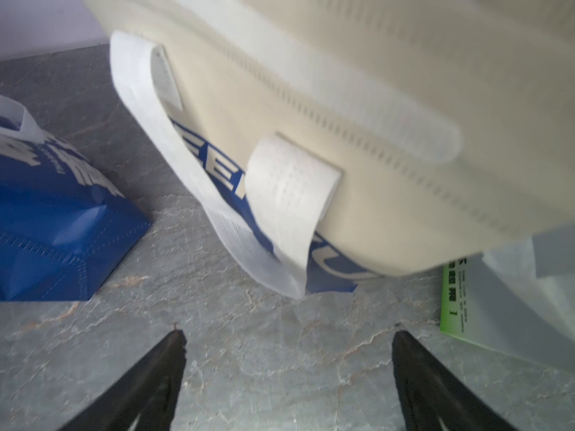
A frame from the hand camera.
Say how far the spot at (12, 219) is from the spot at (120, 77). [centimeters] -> About 19.3 cm
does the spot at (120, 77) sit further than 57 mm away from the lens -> Yes
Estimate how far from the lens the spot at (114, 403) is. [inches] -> About 2.5 in
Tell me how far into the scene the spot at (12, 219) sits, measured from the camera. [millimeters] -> About 196 mm
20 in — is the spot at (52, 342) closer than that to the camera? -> Yes
